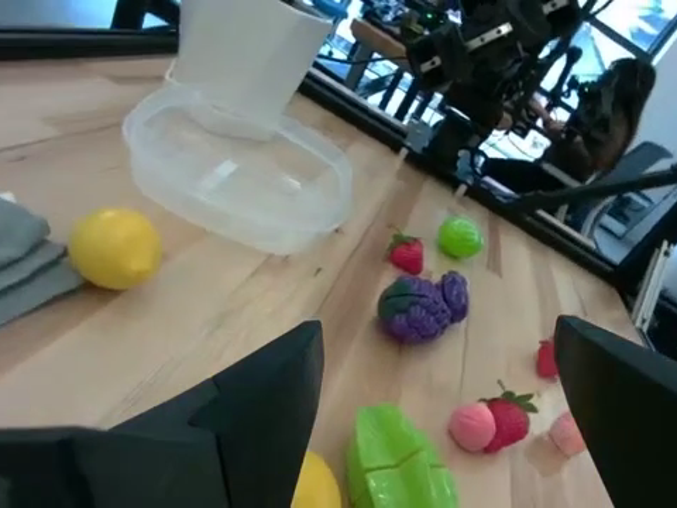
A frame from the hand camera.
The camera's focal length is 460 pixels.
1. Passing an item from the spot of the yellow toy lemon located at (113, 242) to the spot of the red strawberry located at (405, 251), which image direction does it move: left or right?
right
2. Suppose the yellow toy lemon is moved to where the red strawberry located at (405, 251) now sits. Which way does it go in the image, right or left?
right
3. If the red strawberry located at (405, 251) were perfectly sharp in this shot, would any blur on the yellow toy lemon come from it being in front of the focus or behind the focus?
in front of the focus
